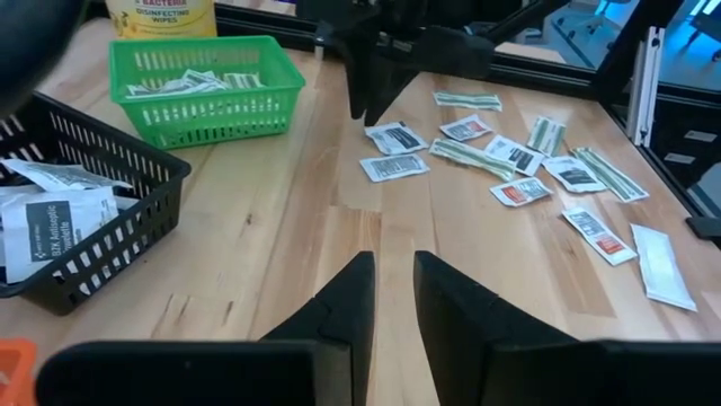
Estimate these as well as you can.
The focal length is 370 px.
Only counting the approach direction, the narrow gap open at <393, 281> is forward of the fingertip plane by 130 millimeters.
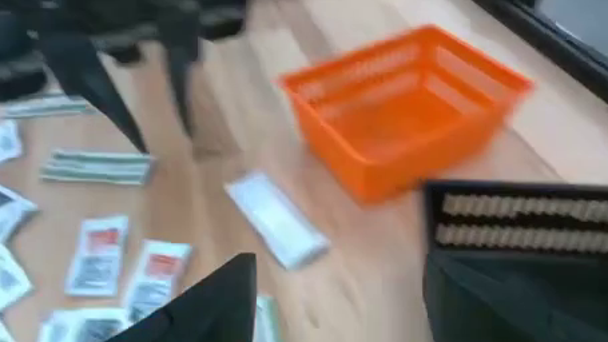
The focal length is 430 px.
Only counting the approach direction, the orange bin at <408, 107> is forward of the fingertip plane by 292 millimeters.
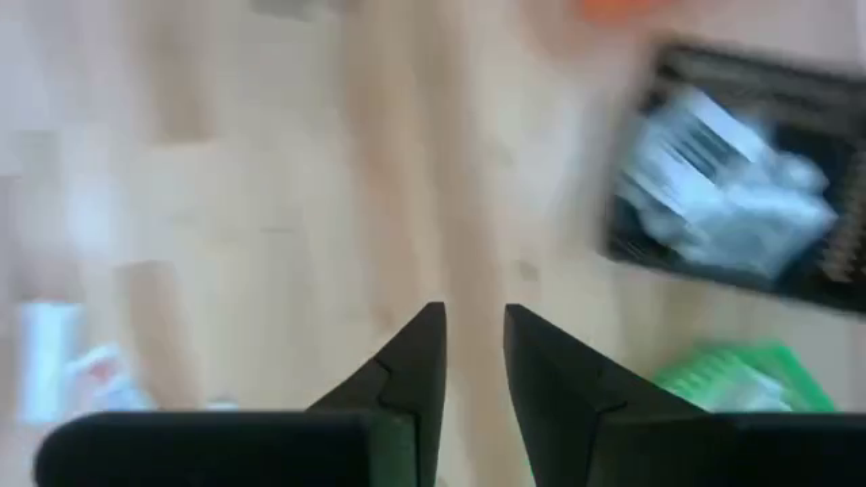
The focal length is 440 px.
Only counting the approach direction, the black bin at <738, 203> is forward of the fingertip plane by 135 millimeters.
